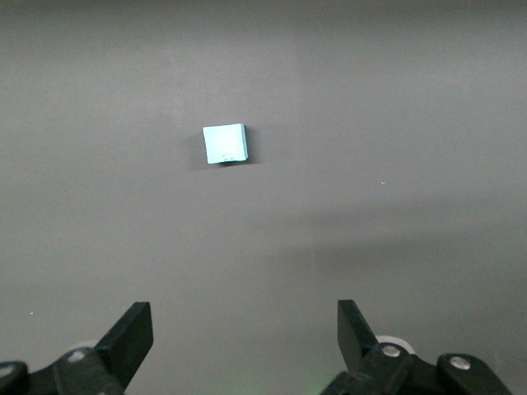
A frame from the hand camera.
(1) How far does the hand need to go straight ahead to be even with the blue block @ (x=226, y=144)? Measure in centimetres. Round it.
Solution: 36 centimetres
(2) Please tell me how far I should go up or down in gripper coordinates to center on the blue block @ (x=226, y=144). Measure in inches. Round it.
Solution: up 5 inches
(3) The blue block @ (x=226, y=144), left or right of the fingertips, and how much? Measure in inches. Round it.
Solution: left 2 inches
